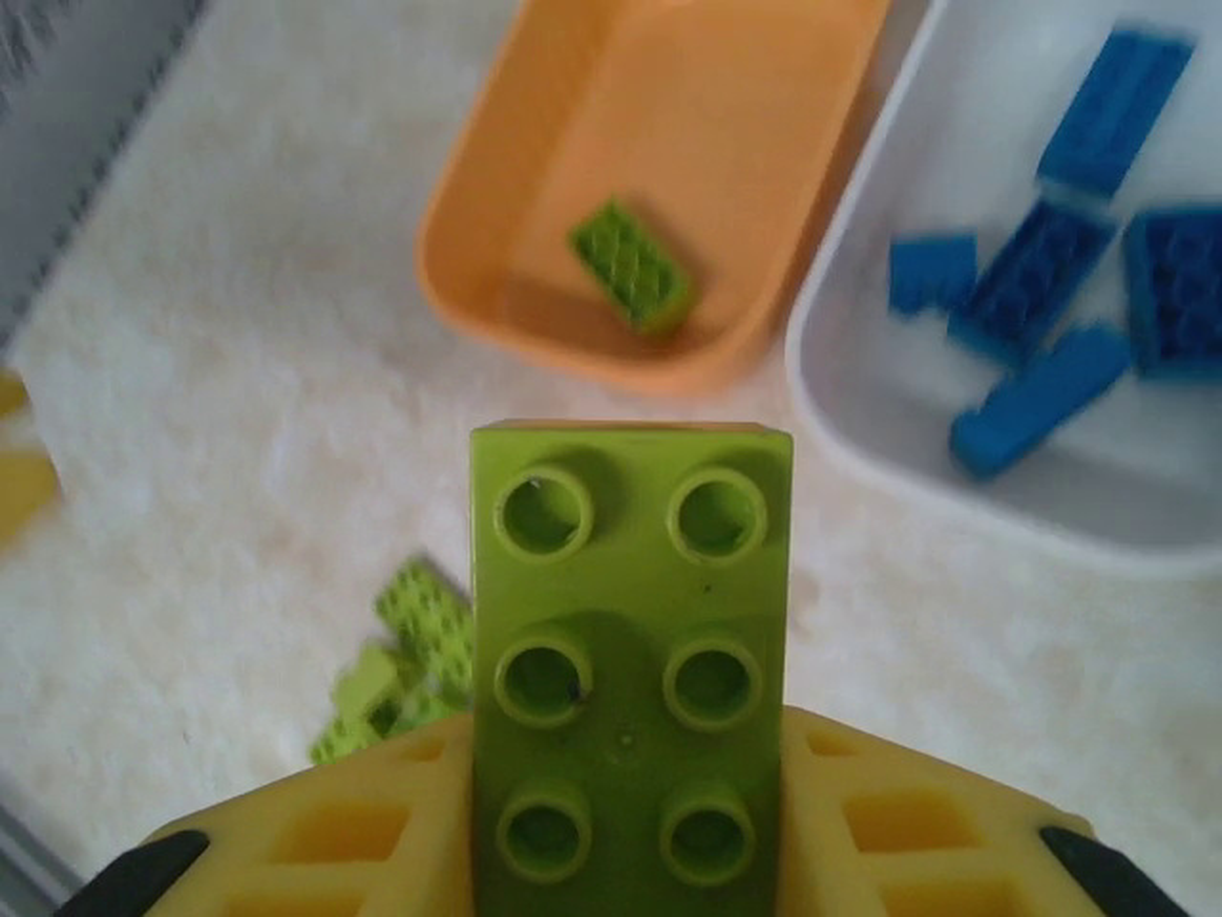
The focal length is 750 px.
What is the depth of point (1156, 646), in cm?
26.9
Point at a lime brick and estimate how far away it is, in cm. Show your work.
Location: (631, 562)
Endpoints: (476, 670), (781, 670)
Span in the image = 781 - 476 = 305 px
Physical span ~ 3.0 cm
Distance = focal length * physical span / span in the image = 750 * 3.0 / 305 = 7.4 cm
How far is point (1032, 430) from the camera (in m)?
0.27
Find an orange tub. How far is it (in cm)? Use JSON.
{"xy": [701, 113], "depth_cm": 37.7}
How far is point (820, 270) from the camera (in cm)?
27.1
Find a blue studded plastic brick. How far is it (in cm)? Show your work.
Location: (1104, 128)
Endpoints: (1081, 90), (1149, 128)
Span in the image = sqrt((1149 - 1081)**2 + (128 - 90)**2) = 78 px
Physical span ~ 3.1 cm
Distance = focal length * physical span / span in the image = 750 * 3.1 / 78 = 29.8 cm
